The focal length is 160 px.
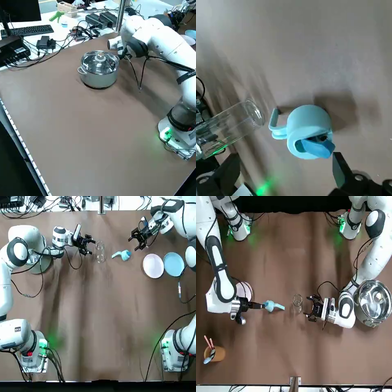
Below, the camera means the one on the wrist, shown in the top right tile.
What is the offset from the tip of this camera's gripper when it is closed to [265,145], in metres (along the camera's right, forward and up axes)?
(-0.075, 0.294, -0.079)

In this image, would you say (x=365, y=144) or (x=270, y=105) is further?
(x=270, y=105)

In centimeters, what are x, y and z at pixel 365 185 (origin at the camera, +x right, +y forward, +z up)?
(4.2, 9.0, -5.1)

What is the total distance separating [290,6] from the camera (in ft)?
0.65

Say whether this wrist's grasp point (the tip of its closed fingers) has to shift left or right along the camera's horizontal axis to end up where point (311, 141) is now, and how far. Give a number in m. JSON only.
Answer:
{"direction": "right", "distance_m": 0.028}

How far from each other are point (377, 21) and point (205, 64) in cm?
51.7

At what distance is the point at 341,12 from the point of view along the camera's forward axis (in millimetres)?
160

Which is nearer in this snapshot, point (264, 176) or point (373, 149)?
point (373, 149)

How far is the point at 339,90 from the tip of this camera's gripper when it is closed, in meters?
0.10

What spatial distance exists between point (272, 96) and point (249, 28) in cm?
13.0

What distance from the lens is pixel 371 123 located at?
0.19m

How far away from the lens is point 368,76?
0.17m

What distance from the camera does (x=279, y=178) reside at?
0.49m

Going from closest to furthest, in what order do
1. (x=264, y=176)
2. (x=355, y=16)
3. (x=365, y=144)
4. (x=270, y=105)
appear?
(x=355, y=16), (x=365, y=144), (x=270, y=105), (x=264, y=176)

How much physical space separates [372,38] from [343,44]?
31mm

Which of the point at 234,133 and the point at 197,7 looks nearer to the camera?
the point at 234,133

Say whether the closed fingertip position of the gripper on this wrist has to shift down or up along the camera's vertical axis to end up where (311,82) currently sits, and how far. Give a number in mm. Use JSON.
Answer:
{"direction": "up", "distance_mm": 78}

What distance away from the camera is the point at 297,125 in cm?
20.3

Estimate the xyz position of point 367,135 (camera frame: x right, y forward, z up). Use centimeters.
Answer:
(9.5, 20.2, -4.9)

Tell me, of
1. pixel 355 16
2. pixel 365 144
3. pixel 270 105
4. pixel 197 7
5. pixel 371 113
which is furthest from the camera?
pixel 197 7

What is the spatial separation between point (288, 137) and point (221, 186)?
10.9cm

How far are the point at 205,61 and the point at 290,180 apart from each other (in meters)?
0.44

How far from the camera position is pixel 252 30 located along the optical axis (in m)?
0.27

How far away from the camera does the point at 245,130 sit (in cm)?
35.5

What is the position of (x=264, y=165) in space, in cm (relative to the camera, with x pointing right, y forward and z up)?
(-10.2, 53.5, -22.9)

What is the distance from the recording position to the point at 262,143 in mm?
461

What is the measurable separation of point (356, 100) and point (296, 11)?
0.436ft
